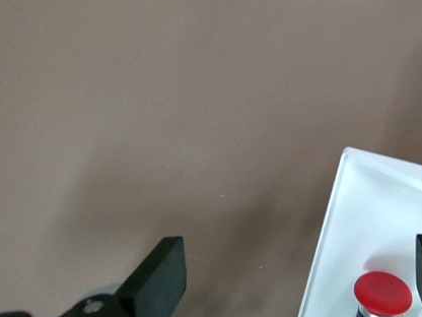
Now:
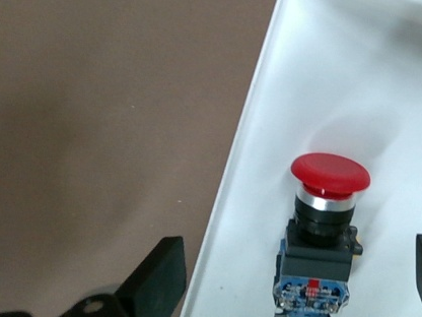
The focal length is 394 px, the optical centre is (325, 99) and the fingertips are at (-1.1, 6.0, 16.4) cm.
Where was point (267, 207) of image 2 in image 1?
[337, 309]
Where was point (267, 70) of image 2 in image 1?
[333, 215]
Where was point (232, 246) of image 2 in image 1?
out of view
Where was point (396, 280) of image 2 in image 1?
out of view
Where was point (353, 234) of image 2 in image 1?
out of view
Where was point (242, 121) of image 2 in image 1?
[317, 251]
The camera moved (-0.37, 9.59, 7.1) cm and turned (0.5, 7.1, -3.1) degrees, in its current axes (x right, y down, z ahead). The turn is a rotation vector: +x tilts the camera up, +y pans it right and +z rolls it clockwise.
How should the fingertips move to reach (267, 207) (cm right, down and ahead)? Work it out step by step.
Same point in image 1: (337, 309)
Lens distortion: small
Corrected for the turn = (337, 309) rotated by (-0.5, -7.1, 3.1) degrees = (276, 314)
Parallax in y = 314 - 207 = 107 px
Pixels from centre = 314 - 99 = 215 px
Depth = (focal length * move down - pixels from centre * move ahead) / parallax = (394 * 9.59 - 215 * 7.1) / 107 = (3778.46 - 1526.5) / 107 = 2251.96 / 107 = 21.0 cm
Right of the camera = (x - centre x) * depth / focal length = (267 - 325) * 21.0 / 394 = -3.1 cm
Down from the camera = (y - centre y) * depth / focal length = (207 - 99) * 21.0 / 394 = 5.8 cm
From the fingertips = (right, down, depth) - fingertips = (-3.1, 5.8, 21.0) - (-1.1, 6.0, 16.4) = (-2.0, -0.2, 4.6) cm
Between the fingers? no
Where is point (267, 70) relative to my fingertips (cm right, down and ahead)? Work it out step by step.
Same point in image 1: (333, 215)
Lens distortion: small
Corrected for the turn = (333, 215) rotated by (-0.5, -7.1, 3.1) degrees = (278, 218)
Parallax in y = 218 - 70 = 148 px
Pixels from centre = 218 - 99 = 119 px
Depth = (focal length * move down - pixels from centre * move ahead) / parallax = (394 * 9.59 - 119 * 7.1) / 148 = (3778.46 - 844.9) / 148 = 2933.56 / 148 = 19.8 cm
Right of the camera = (x - centre x) * depth / focal length = (267 - 325) * 19.8 / 394 = -2.9 cm
Down from the camera = (y - centre y) * depth / focal length = (70 - 99) * 19.8 / 394 = -1.5 cm
From the fingertips = (right, down, depth) - fingertips = (-2.9, -1.5, 19.8) - (-1.1, 6.0, 16.4) = (-1.8, -7.5, 3.4) cm
Between the fingers? no
